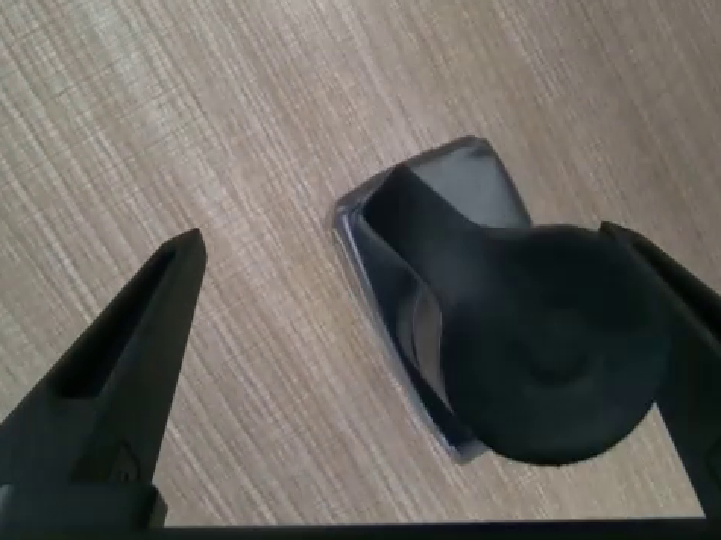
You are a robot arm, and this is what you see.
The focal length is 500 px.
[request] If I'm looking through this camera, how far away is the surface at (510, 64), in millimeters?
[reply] 185 mm
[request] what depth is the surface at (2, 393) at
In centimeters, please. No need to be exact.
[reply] 17 cm
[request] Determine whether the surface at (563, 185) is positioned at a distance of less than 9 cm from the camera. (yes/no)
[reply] no
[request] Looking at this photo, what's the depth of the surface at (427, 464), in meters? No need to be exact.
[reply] 0.19 m
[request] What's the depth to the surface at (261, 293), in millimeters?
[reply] 179 mm
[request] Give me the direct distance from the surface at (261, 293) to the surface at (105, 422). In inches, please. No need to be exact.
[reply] 4 in
